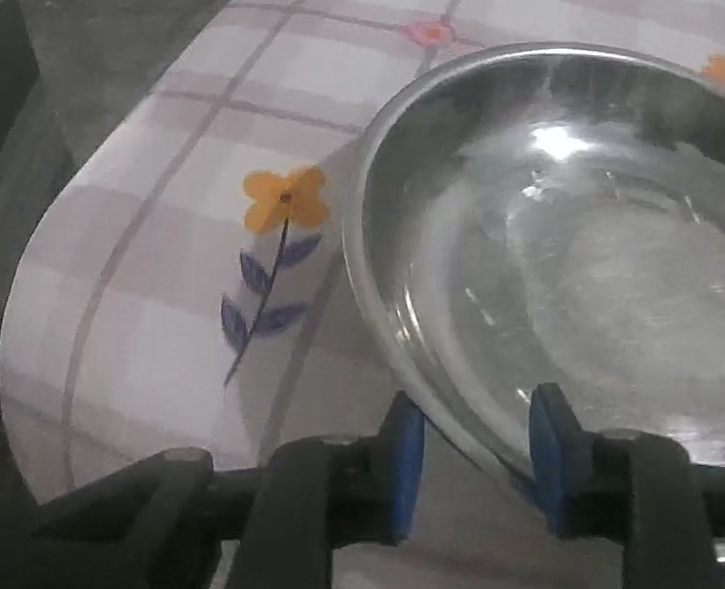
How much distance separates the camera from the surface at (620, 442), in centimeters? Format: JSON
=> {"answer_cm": 10.4}
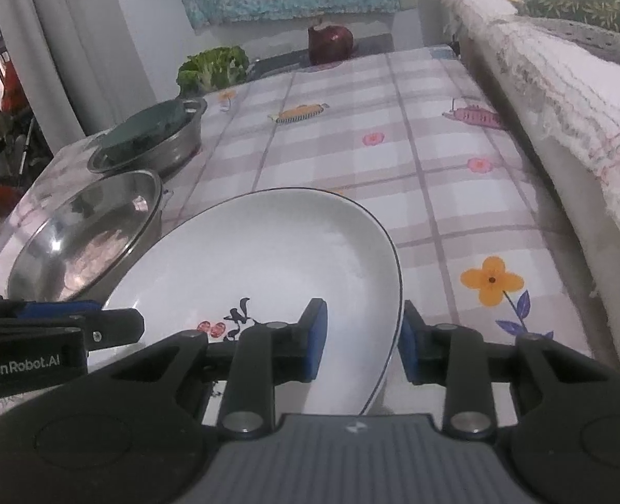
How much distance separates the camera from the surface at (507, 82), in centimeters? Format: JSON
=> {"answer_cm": 34.1}
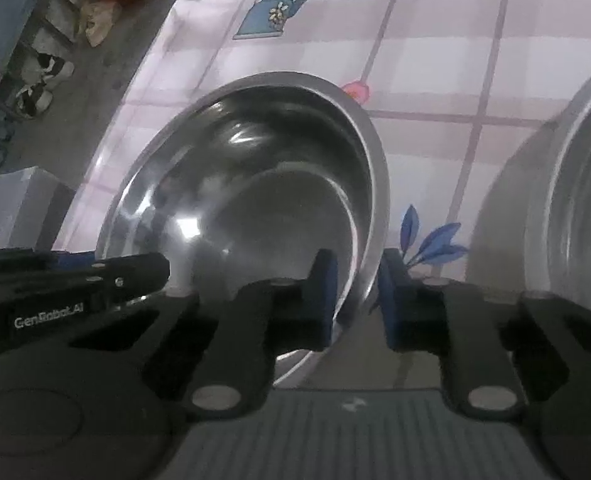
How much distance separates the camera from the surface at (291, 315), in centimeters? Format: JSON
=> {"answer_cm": 9.4}
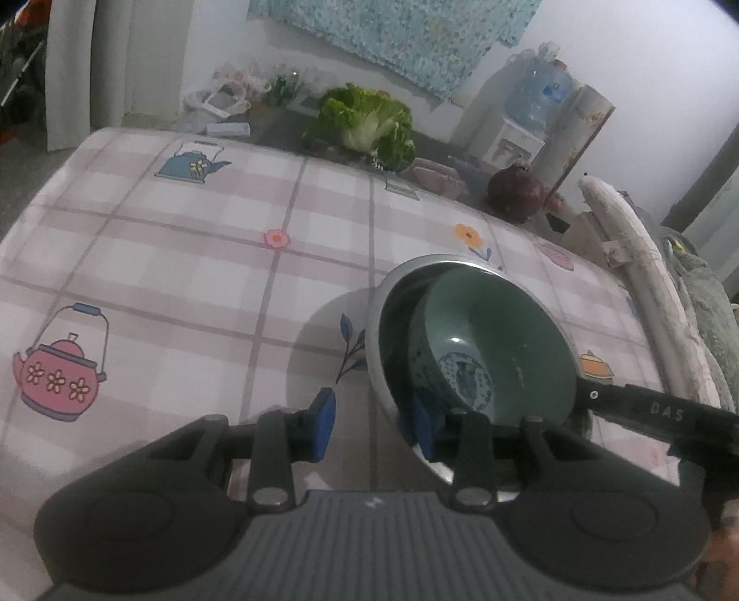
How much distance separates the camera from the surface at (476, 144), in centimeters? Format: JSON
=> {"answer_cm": 173.1}
